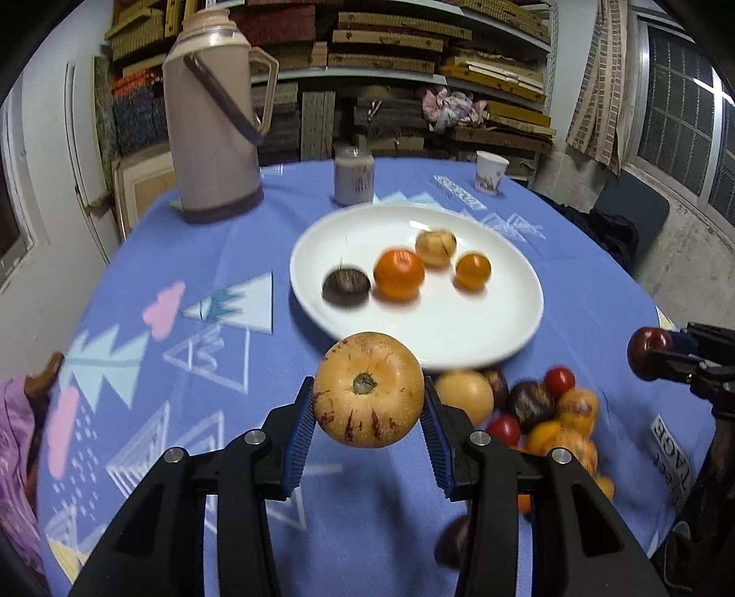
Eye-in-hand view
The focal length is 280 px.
Which is the closer of the two, the spot at 358,304 or the spot at 507,382? Format: JSON

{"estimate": "spot at 507,382"}

Can you tell how far the spot at 152,378 is from the camera? (Unit: cm) Format: JSON

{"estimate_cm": 19}

Looking at this photo, what's the depth of the spot at 447,152? (Unit: cm) Format: JSON

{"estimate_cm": 134}

